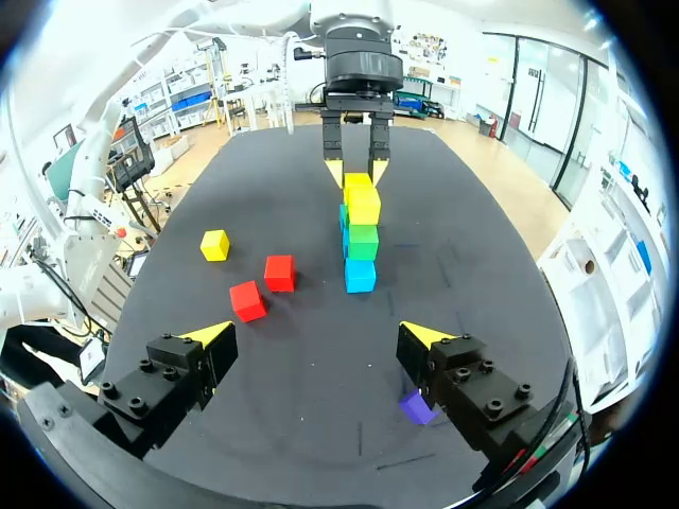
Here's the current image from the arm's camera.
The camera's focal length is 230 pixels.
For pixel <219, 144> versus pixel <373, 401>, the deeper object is pixel <219, 144>.
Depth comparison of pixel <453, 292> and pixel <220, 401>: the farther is pixel <453, 292>.
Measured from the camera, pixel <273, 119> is 91 inches away.
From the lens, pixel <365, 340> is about 8 inches away.
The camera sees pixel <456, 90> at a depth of 128 inches.
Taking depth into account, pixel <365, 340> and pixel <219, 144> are 126 inches apart.
